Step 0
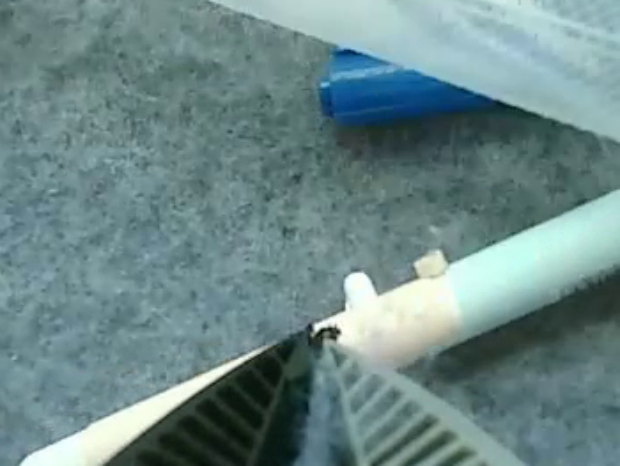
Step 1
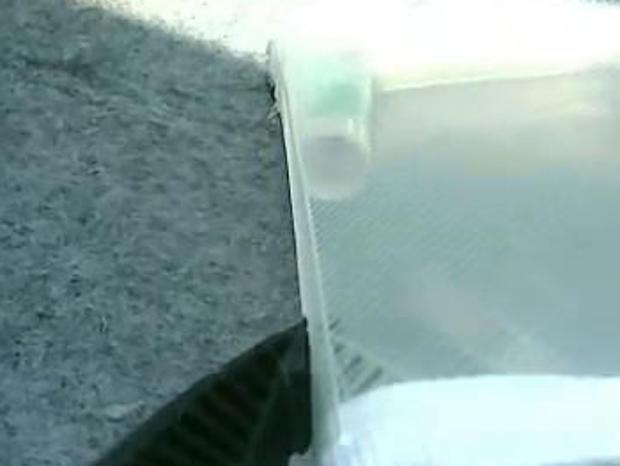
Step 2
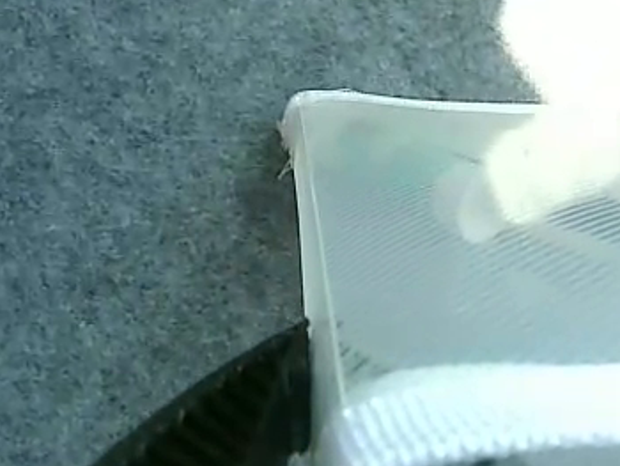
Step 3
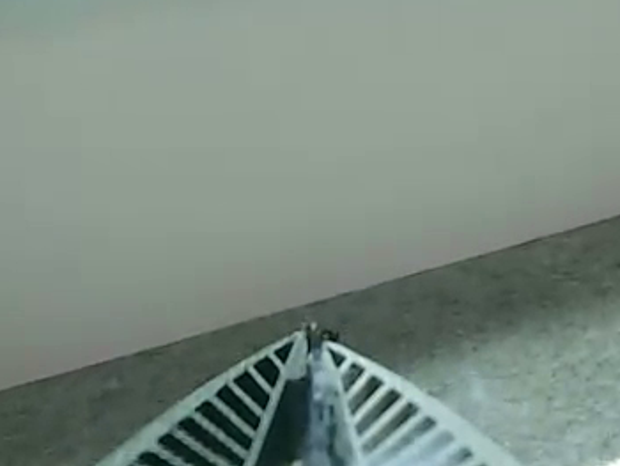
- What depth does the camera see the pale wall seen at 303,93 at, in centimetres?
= 47.1
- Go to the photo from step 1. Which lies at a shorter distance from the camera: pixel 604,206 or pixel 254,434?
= pixel 254,434
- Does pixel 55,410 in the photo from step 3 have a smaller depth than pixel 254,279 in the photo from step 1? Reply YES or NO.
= NO
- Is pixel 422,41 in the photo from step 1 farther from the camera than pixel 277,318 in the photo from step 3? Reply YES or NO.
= NO
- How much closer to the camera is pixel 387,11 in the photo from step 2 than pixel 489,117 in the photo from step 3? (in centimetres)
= 20.3
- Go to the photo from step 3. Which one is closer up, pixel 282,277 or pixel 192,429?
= pixel 192,429
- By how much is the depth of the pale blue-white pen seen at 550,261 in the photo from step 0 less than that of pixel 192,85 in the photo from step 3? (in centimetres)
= 33.0
